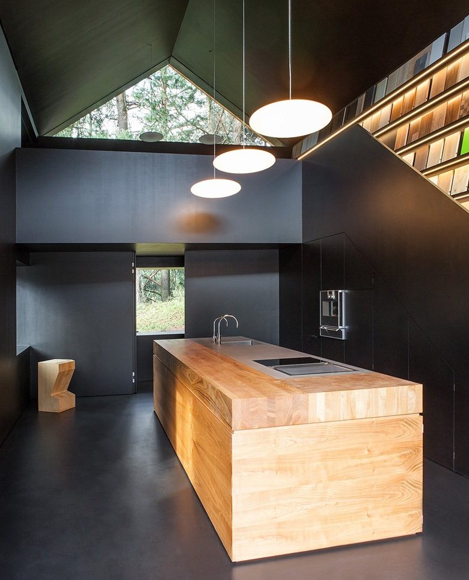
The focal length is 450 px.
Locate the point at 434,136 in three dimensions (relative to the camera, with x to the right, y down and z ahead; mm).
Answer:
(1504, -1154, 3398)

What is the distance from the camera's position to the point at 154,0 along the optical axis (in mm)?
4922

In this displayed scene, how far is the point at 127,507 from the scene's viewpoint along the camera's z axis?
108 inches

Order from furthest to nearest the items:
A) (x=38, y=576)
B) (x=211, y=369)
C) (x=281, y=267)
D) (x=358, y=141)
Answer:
1. (x=281, y=267)
2. (x=358, y=141)
3. (x=211, y=369)
4. (x=38, y=576)

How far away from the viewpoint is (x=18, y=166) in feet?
16.6

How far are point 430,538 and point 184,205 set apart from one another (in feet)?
13.9

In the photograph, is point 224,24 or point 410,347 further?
point 224,24

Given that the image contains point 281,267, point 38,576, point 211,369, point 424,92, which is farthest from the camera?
point 281,267

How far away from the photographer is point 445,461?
3.38 metres

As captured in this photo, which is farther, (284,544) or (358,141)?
(358,141)

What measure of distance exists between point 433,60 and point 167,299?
541 cm

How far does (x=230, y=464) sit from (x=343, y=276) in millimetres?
3047

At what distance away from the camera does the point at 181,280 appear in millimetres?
7754

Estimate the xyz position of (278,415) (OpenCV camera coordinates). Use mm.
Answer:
(205, 590, 2129)

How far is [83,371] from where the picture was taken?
606cm

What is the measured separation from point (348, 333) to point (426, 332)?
118 centimetres

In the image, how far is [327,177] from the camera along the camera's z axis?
509 centimetres

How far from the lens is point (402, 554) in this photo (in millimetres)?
2168

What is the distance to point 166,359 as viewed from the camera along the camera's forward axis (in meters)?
4.10

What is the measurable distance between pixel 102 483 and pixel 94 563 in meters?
1.04

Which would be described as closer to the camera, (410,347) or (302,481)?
(302,481)

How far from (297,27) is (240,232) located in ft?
7.47

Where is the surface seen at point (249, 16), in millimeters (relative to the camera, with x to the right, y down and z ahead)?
(164, -2925, 4828)
